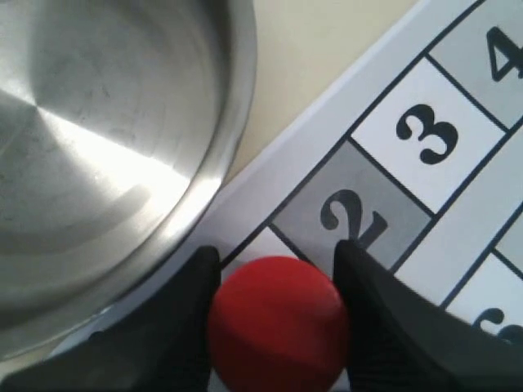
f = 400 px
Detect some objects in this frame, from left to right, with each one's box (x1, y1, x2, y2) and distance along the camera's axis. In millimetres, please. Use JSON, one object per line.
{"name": "silver metal bowl", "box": [0, 0, 256, 359], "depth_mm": 160}
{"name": "numbered paper sheet", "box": [115, 0, 523, 344], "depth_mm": 157}

